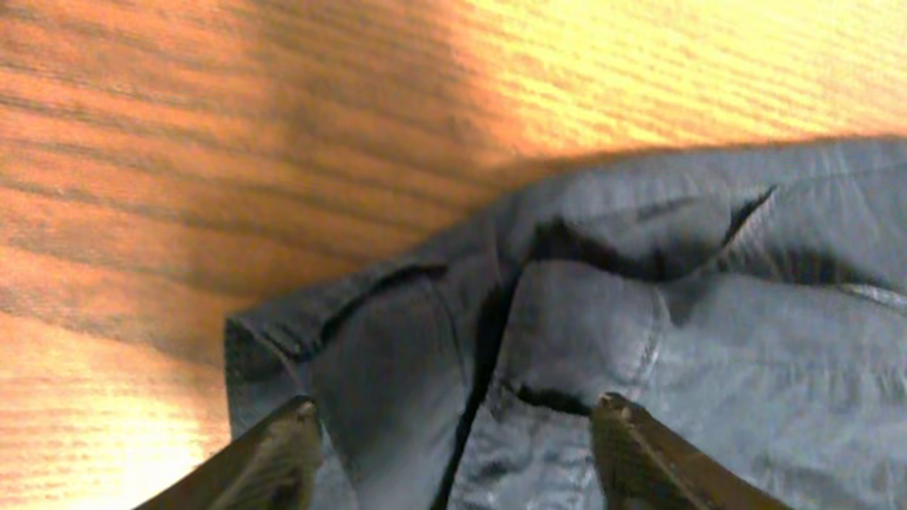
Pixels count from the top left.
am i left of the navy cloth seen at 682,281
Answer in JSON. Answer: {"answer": true}
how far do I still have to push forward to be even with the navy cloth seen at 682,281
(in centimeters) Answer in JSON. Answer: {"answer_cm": 8}
